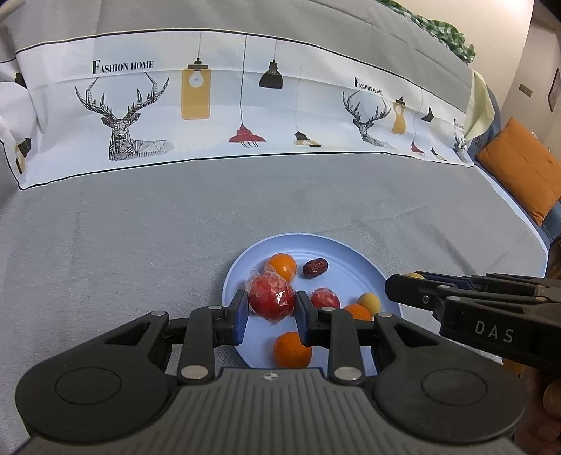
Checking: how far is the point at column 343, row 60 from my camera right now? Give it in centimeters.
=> The point at column 343, row 60 sits about 54.5cm away.
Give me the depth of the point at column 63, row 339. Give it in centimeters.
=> About 17.9cm.
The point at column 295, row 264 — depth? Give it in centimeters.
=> Estimated at 28.9cm.
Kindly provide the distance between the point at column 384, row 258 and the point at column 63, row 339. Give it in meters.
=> Roughly 0.423m in a straight line.
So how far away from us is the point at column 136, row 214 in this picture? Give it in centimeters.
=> It's about 31.9cm away.
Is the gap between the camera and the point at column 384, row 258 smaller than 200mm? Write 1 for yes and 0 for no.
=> 0
